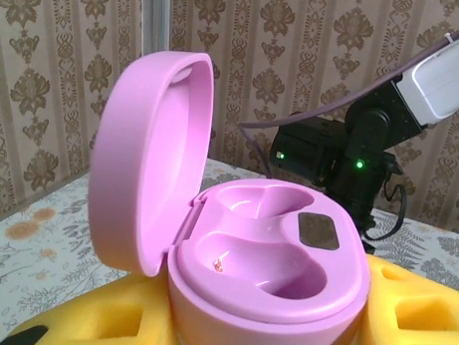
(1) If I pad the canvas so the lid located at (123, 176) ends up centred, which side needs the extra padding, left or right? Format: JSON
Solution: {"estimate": "left"}
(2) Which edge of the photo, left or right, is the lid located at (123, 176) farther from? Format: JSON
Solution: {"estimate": "right"}
